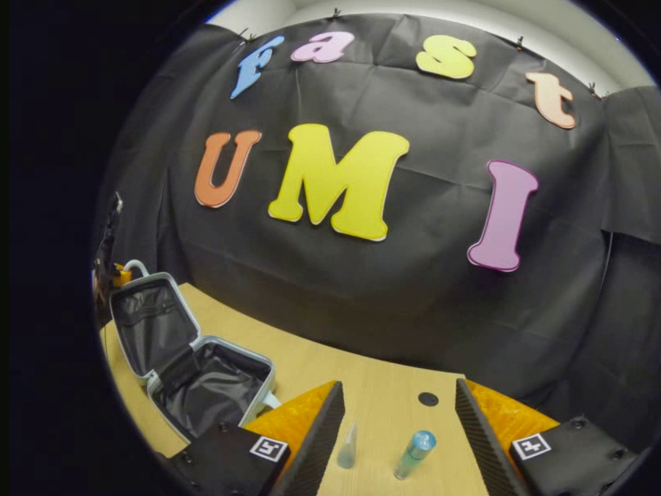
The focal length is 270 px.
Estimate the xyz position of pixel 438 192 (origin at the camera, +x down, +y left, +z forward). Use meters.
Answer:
(-0.175, -0.276, 0.662)

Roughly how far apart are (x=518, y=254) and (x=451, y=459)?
62.3 cm

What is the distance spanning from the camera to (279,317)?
0.854 m

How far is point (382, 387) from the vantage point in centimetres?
60.5

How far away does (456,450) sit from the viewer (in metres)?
0.360

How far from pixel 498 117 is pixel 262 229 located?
79.6cm

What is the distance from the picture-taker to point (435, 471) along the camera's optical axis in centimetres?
30.4

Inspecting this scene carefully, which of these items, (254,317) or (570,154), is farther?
(254,317)

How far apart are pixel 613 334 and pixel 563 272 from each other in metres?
0.333

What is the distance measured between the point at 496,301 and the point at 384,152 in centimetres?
57.4

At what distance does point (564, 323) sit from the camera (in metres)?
0.577

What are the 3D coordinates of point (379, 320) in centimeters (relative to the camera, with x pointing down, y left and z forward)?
(23.8, -14.1, 75.3)

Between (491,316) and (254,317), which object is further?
(254,317)

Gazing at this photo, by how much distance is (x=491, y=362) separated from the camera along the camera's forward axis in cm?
66.1

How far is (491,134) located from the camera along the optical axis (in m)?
0.600

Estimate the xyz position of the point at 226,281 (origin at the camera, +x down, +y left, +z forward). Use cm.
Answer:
(11.6, 37.9, 90.9)

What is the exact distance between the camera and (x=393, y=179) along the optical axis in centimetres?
69.6

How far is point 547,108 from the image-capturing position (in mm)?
527

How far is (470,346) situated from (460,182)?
0.549 metres

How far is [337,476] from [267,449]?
1.467 ft

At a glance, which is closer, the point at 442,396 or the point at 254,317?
the point at 442,396
